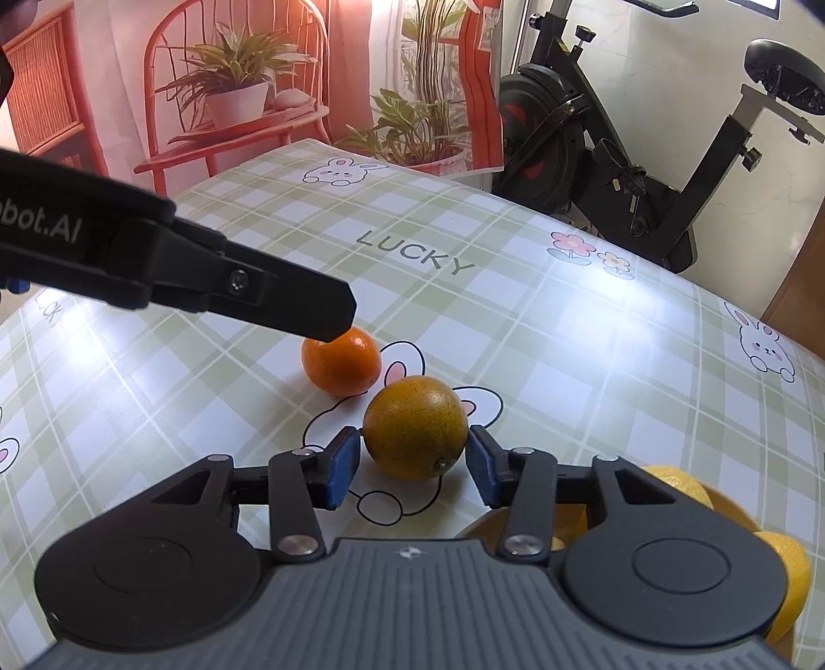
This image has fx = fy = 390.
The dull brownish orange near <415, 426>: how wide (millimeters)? Probably around 37 millimeters.
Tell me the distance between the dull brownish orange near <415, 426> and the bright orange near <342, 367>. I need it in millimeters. Roughly 62 millimeters.
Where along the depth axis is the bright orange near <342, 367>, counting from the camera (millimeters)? The bright orange near <342, 367> sits about 173 millimeters away.
